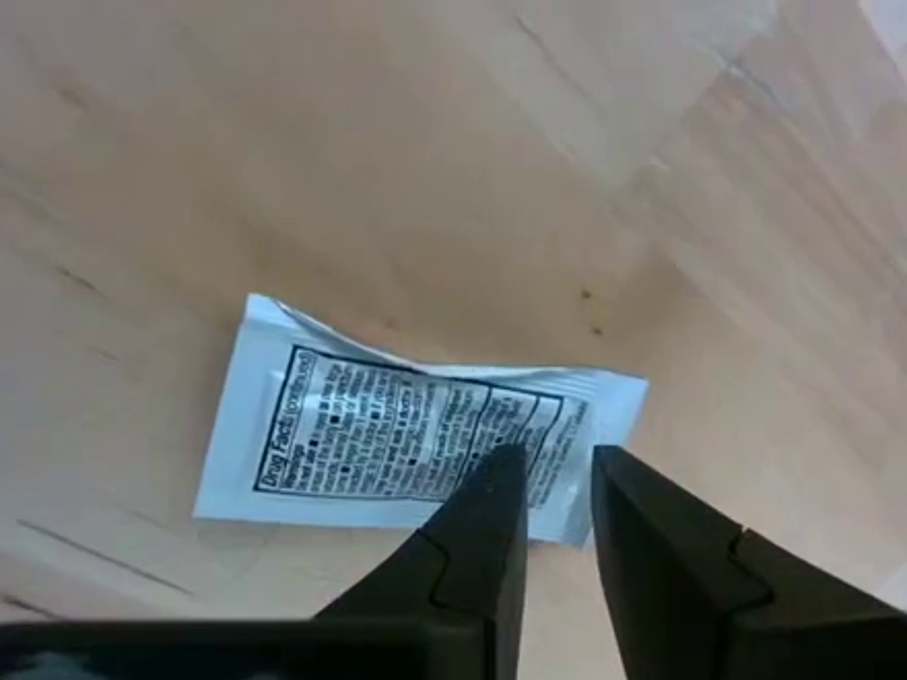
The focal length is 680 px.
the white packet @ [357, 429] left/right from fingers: Left: 0.032 m
